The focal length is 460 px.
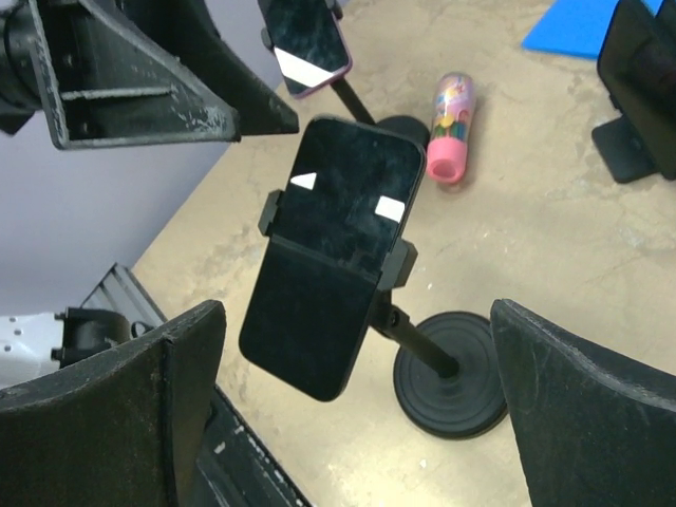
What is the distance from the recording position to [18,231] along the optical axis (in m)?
0.675

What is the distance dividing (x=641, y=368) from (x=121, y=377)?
0.100 meters

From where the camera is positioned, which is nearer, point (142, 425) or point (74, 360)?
point (142, 425)

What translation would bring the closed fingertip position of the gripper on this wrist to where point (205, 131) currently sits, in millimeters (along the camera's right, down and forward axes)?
(-67, -73, 64)

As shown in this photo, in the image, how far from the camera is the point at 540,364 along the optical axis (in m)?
0.106

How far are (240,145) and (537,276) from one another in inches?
21.19

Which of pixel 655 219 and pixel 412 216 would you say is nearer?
pixel 655 219

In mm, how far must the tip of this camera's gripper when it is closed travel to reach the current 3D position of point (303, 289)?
104

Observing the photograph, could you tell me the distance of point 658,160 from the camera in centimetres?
34.5

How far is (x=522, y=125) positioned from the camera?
0.489 meters

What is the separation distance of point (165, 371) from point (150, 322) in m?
0.608

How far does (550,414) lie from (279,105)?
237 millimetres

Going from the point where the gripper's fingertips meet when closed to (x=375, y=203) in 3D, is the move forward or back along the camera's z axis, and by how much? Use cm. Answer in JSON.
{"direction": "forward", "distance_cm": 8.5}

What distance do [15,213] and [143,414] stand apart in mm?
708

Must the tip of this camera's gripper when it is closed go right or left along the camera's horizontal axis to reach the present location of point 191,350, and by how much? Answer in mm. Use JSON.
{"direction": "left", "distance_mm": 44}

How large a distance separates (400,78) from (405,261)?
1.578 feet

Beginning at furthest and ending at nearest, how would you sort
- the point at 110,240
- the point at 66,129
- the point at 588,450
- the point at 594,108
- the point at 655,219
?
the point at 110,240 → the point at 594,108 → the point at 655,219 → the point at 66,129 → the point at 588,450

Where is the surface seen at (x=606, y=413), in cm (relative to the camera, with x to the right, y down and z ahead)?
(4.7, 2.8, 7.7)

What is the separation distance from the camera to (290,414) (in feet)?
1.549

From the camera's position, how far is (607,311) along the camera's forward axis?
0.359m

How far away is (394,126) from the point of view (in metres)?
0.571

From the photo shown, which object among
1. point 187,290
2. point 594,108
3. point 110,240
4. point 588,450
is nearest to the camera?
point 588,450

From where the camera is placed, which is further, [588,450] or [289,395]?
[289,395]

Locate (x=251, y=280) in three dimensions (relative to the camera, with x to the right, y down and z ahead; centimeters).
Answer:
(-11.1, 3.5, 60.0)

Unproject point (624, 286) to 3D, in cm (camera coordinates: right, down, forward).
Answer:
(23.4, 2.7, 36.0)

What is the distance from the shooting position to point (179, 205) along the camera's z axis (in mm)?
808

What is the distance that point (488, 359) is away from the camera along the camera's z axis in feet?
1.244
